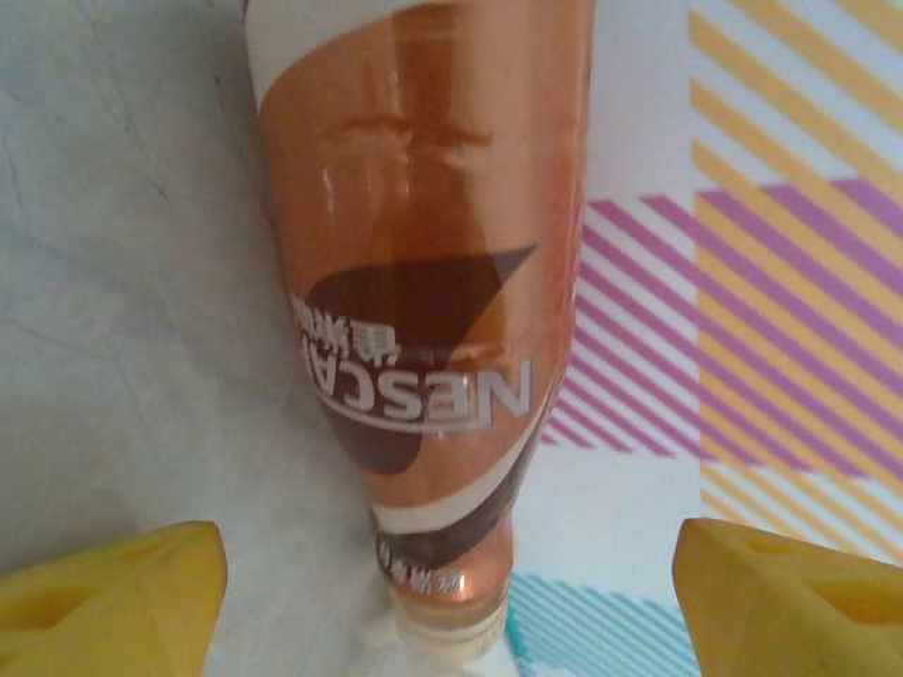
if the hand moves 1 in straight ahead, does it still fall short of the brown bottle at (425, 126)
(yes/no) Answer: No.
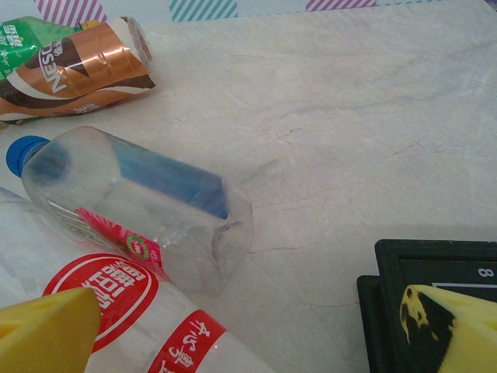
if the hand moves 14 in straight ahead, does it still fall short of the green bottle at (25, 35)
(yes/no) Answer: No.
